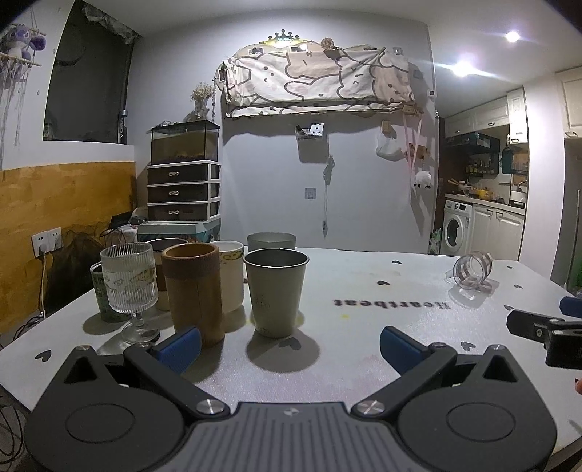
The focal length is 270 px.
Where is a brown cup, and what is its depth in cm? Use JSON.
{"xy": [191, 266], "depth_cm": 27.6}
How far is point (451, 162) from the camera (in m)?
2.895
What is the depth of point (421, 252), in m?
1.311
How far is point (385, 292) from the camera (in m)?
0.485
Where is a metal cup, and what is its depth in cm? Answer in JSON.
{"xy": [275, 272], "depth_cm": 30.1}
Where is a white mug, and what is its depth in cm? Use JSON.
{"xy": [231, 249], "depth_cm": 39.5}
